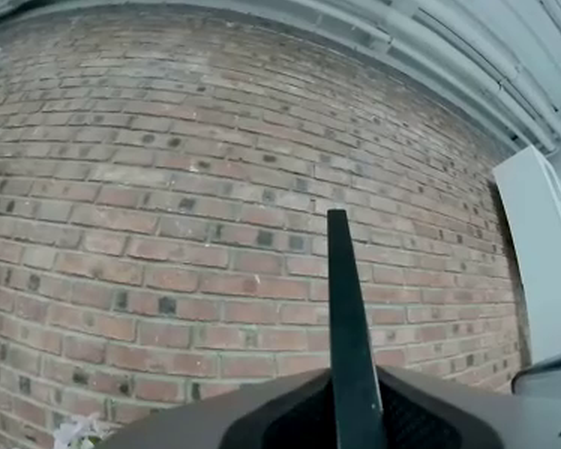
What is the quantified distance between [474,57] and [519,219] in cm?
105.9

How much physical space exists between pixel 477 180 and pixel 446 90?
769 mm

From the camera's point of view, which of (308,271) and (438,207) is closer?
(308,271)

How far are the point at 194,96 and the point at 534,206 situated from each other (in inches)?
56.36

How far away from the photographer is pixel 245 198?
0.598 m

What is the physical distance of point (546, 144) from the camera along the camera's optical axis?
1.041m

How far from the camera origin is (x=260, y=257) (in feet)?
1.780

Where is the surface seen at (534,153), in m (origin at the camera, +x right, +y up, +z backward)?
(1.152, 0.397, -0.625)

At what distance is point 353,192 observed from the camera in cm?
67.0

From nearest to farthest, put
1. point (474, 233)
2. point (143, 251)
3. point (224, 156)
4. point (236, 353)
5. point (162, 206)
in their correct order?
point (236, 353), point (143, 251), point (162, 206), point (224, 156), point (474, 233)

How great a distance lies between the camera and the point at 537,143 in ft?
3.671

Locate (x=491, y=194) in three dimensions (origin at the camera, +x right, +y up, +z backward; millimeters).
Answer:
(1113, 205, -881)

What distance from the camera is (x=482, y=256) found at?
2.259 ft

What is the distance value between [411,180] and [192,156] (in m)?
0.735

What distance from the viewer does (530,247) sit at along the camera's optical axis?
23.58 inches

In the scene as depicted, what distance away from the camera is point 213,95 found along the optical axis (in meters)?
0.727

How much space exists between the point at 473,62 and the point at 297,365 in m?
1.740

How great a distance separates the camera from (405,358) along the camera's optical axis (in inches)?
19.01

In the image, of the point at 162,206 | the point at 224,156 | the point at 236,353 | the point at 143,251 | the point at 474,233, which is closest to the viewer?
the point at 236,353

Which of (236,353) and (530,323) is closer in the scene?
(236,353)

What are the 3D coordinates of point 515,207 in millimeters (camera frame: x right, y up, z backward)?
(1093, 121, -708)

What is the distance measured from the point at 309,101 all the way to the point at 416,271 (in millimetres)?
715

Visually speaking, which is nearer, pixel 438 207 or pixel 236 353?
pixel 236 353
